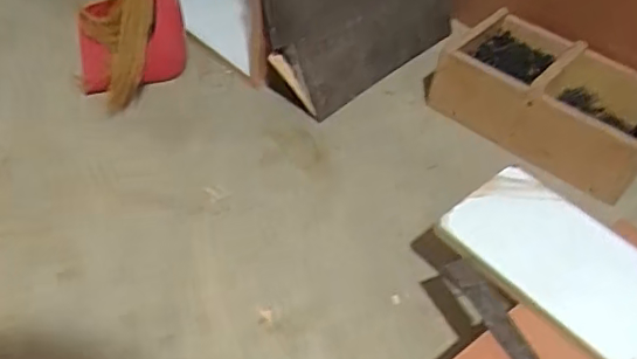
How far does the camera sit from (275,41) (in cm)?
103.5

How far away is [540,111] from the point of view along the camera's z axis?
3.395ft

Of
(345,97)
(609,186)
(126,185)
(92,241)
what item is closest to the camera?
(92,241)

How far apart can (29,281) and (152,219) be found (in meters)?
0.175

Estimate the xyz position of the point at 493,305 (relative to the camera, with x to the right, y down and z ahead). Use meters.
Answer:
(0.191, 0.137, 0.727)

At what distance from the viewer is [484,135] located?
1.093m

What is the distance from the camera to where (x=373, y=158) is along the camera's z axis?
1055mm

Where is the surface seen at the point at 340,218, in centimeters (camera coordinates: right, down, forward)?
(3.2, 5.6, 95.8)

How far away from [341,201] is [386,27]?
350 millimetres

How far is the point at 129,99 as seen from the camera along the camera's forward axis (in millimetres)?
1080

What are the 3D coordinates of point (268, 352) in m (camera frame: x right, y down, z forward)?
(-0.059, 0.203, 0.781)

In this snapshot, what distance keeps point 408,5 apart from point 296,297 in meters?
0.605

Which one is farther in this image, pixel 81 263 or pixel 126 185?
pixel 126 185

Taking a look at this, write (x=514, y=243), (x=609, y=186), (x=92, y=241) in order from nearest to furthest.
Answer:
1. (x=514, y=243)
2. (x=92, y=241)
3. (x=609, y=186)

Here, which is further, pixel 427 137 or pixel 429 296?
pixel 427 137

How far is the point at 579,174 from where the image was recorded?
104.2cm

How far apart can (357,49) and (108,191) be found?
1.561 feet

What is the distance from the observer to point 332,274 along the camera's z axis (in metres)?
0.874

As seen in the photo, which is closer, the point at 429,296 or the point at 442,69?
the point at 429,296

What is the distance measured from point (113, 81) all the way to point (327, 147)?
0.365 metres

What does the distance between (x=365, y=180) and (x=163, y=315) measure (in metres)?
0.380

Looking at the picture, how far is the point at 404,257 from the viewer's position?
2.990 feet

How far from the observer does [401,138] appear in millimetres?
1088
